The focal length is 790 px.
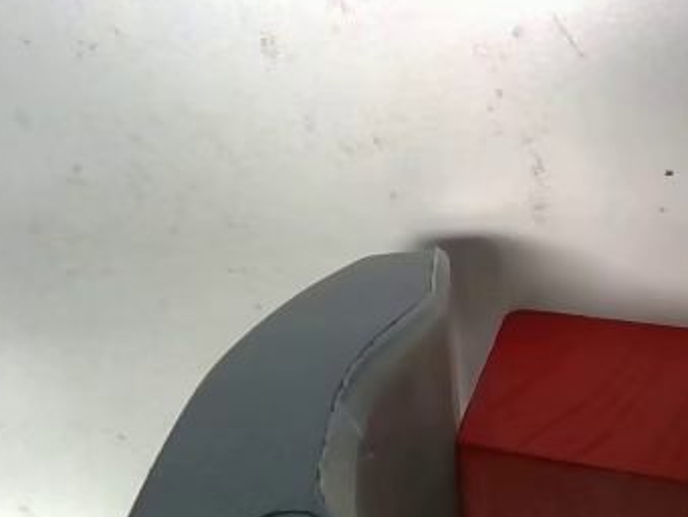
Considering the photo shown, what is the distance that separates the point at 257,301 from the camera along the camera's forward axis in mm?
181

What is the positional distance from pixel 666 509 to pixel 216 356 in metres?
0.12

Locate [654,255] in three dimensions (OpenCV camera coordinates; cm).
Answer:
(5.5, -0.1, 13.6)

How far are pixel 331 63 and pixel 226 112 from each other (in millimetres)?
26

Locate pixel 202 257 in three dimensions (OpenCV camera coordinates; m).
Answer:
(-0.031, 0.000, 0.181)

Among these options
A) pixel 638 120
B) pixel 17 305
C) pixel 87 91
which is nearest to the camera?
pixel 638 120

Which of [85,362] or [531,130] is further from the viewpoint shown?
[85,362]

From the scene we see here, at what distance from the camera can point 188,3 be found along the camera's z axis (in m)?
0.15

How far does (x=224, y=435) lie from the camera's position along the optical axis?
0.09 meters

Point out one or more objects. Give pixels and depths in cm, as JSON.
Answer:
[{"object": "red cube", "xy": [594, 437], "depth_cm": 11.8}]

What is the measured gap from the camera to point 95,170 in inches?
7.09

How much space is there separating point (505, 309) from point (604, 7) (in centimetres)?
6.0

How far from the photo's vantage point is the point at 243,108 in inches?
6.15

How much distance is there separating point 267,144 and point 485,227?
45 millimetres

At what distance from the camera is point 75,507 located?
0.26 meters

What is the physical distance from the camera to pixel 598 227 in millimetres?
138

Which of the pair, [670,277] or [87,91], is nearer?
[670,277]

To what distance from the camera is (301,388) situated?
0.09m
